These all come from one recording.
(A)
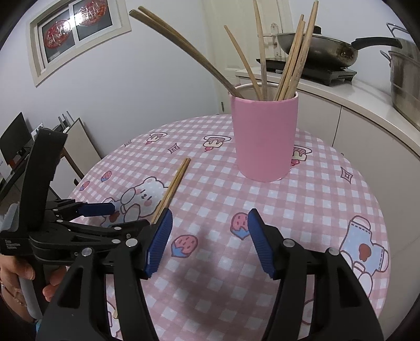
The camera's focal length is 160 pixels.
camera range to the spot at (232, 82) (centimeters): 131.4
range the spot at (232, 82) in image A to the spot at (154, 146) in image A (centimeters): 128.6
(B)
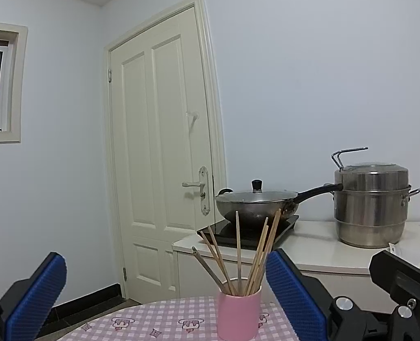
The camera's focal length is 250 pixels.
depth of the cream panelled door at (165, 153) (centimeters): 149.5
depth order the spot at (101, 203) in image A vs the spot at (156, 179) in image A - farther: spot at (156, 179) in image A
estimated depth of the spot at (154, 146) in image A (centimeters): 32.8
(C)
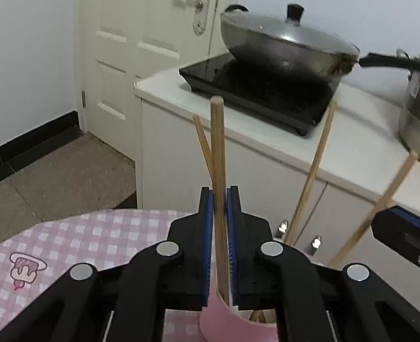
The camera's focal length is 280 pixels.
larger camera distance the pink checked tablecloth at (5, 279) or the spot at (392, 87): spot at (392, 87)
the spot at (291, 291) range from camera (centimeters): 6.6
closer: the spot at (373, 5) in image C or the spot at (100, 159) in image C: spot at (373, 5) in image C
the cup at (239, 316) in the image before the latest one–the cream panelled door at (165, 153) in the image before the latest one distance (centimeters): 120.3
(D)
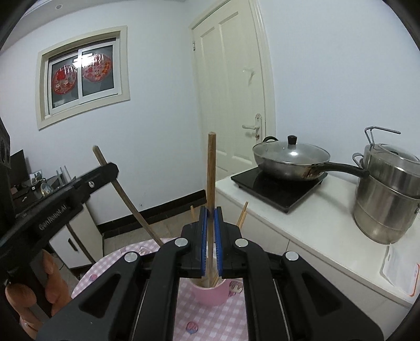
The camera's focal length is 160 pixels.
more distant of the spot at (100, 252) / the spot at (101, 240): spot at (101, 240)
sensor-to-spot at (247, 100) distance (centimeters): 101.8
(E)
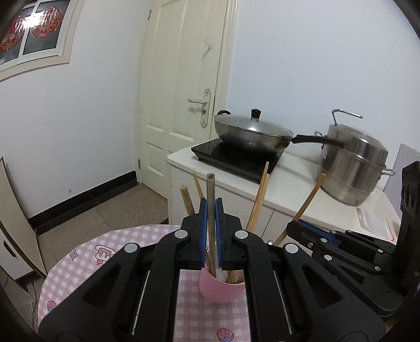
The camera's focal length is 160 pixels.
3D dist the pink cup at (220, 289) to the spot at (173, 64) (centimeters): 127.2
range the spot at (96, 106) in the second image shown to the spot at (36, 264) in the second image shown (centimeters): 124.5
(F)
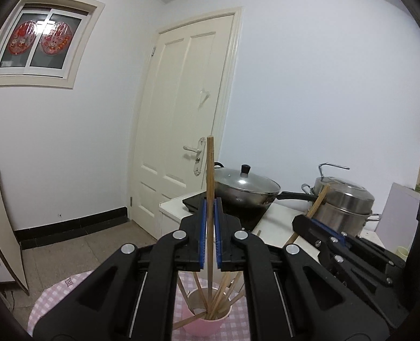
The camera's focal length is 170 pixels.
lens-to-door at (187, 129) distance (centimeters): 112.5
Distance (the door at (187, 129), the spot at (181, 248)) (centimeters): 110.5
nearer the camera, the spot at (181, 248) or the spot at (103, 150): spot at (181, 248)
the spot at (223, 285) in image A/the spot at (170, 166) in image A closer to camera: spot at (223, 285) in image A
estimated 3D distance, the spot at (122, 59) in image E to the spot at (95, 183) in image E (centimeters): 121.3
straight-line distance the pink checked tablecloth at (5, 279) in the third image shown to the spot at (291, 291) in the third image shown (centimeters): 33.8
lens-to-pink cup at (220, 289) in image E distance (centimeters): 17.2
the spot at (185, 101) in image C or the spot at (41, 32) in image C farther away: spot at (41, 32) in image C
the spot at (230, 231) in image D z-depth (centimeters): 9.3
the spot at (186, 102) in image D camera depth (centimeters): 157.7
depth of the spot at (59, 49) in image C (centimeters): 129.7
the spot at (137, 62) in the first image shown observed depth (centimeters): 110.3
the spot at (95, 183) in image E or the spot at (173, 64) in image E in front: spot at (173, 64) in image E
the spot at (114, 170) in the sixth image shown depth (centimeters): 145.5
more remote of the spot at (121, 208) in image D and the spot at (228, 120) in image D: spot at (121, 208) in image D
